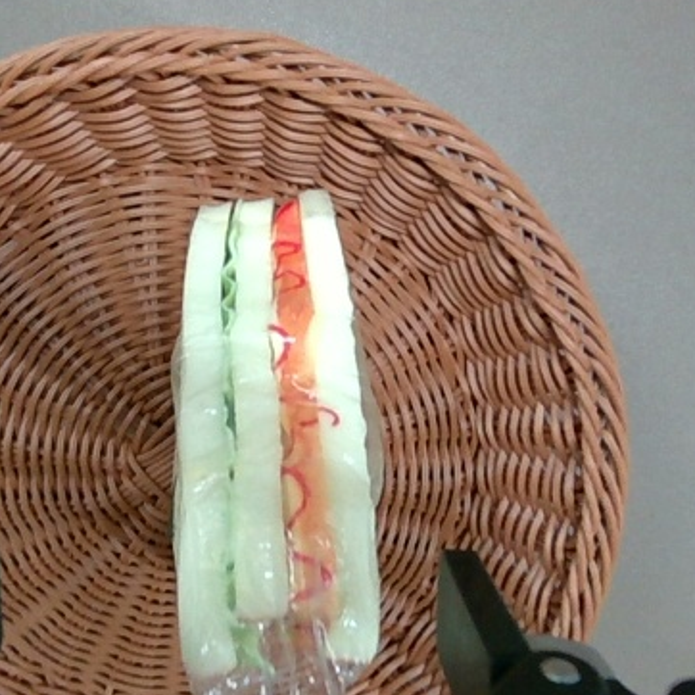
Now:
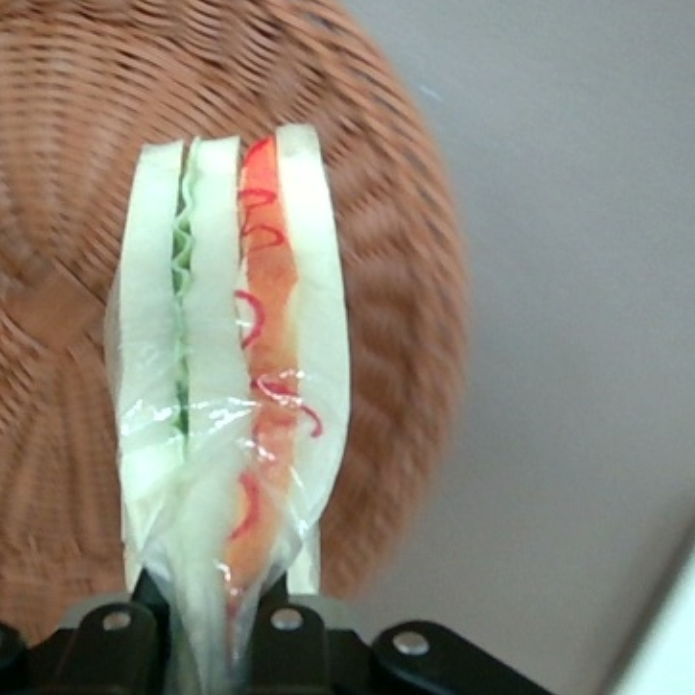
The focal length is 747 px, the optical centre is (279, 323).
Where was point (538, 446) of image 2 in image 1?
[634, 649]
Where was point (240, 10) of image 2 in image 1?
[450, 210]
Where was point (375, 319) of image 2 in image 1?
[514, 517]
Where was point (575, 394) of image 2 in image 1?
[678, 602]
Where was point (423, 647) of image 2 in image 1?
on the gripper
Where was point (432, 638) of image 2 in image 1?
on the gripper
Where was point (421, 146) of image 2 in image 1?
[610, 372]
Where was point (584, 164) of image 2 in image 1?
out of view
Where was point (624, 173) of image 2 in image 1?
out of view
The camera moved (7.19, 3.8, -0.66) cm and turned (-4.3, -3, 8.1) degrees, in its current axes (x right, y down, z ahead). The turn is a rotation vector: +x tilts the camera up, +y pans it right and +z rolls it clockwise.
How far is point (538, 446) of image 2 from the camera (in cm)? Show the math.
In image 1: (634, 649)
Lens distortion: small
Without the rotation = (634, 649) rotated by (4.3, 3, -8.1) degrees = (712, 537)
Shift in x = 712 − 538 = 174 px
Pixels from centre = 712 − 279 = 433 px
Depth = (focal length × move right − pixels from centre × move ahead) / shift = (747 × 7.19 − 433 × (-0.66)) / 174 = (5370.93 − (-285.78)) / 174 = 5656.71 / 174 = 32.5 cm
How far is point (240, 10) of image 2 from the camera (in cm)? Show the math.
In image 1: (450, 210)
Lens distortion: small
Without the rotation = (450, 210) rotated by (4.3, 3, -8.1) degrees = (472, 124)
Shift in x = 472 − 240 = 232 px
Pixels from centre = 472 − 279 = 193 px
Depth = (focal length × move right − pixels from centre × move ahead) / shift = (747 × 7.19 − 193 × (-0.66)) / 232 = (5370.93 − (-127.38)) / 232 = 5498.31 / 232 = 23.7 cm
